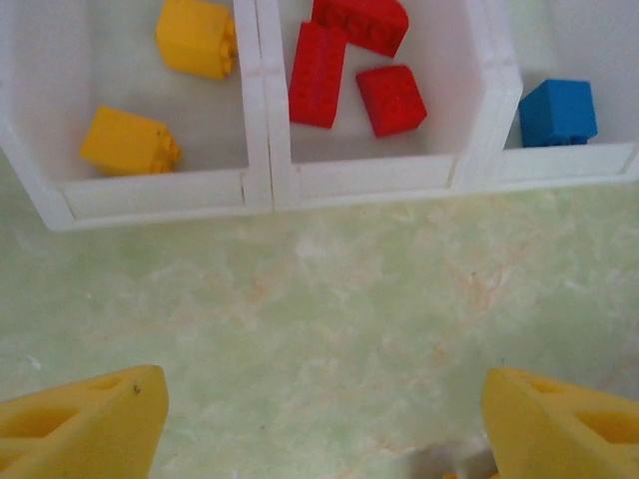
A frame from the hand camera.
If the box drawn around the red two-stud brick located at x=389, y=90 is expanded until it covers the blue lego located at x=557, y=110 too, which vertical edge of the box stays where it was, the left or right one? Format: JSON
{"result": "left"}
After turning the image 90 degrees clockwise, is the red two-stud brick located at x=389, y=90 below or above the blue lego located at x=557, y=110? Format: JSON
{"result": "above"}
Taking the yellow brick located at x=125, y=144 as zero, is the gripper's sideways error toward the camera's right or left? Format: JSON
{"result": "right"}
